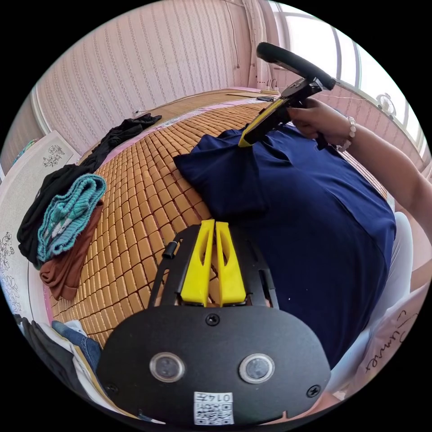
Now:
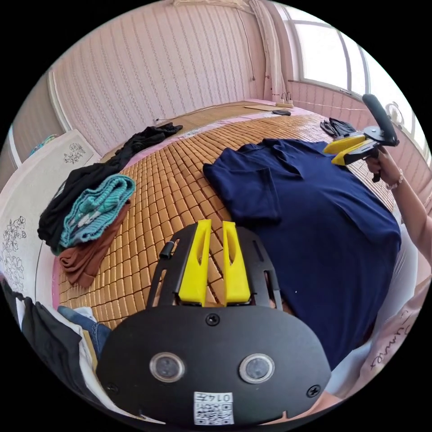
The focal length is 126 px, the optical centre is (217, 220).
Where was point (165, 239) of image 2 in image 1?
[138, 243]
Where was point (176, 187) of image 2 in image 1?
[149, 182]
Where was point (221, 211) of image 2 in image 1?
[198, 205]
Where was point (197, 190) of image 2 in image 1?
[171, 183]
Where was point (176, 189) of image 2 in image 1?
[150, 183]
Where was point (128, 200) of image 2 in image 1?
[100, 202]
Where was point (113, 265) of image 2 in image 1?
[91, 274]
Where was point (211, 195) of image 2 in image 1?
[187, 187]
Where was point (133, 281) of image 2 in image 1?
[111, 291]
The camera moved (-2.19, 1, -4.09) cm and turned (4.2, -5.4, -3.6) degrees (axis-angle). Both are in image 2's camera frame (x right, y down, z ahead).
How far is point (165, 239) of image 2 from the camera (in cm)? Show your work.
In image 1: (138, 243)
Lens distortion: too large to triangulate
Depth ~ 28.3 cm
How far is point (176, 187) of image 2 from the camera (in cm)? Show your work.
In image 1: (149, 182)
Lens distortion: too large to triangulate
Depth ~ 38.5 cm
